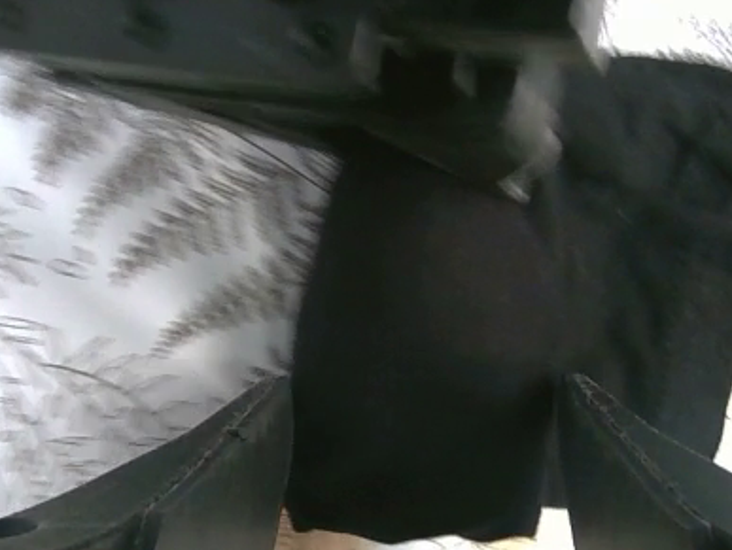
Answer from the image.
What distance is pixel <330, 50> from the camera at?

6.8 cm

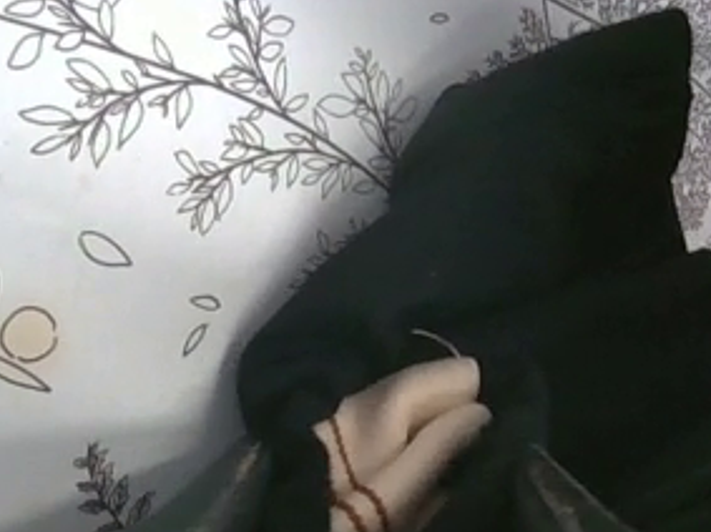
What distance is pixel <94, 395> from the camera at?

13.2 cm

